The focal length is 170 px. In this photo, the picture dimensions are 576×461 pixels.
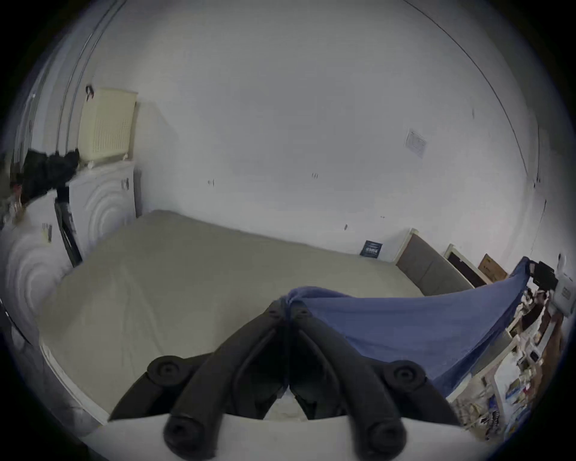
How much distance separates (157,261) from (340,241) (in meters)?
1.17

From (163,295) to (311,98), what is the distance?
4.072 ft

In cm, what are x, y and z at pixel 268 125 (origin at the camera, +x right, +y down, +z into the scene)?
(-11.5, -63.0, 88.3)

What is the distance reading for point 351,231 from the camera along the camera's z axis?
3.966 feet

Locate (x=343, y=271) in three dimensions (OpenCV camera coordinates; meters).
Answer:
(0.342, 0.248, 1.005)

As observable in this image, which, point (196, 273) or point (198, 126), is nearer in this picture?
point (196, 273)

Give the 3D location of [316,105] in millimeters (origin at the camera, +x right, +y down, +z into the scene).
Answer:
(166, -750, 830)

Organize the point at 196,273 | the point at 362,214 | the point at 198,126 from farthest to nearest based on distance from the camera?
the point at 362,214
the point at 198,126
the point at 196,273

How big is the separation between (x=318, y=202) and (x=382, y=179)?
0.49 meters

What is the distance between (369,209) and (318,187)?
16.57 inches

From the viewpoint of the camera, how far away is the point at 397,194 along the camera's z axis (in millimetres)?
1085

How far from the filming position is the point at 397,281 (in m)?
1.00

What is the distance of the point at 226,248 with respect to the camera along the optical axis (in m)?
0.90

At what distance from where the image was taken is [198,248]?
2.670ft

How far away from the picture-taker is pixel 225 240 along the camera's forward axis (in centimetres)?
96.2

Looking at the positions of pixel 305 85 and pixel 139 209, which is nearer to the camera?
pixel 305 85

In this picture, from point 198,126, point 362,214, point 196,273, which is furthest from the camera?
point 362,214

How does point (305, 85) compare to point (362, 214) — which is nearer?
point (305, 85)

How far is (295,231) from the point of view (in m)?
1.19

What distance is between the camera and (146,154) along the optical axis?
2.892ft

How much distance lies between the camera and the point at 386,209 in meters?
1.13

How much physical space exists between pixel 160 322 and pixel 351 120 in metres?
1.37

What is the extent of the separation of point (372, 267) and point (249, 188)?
1.02 m
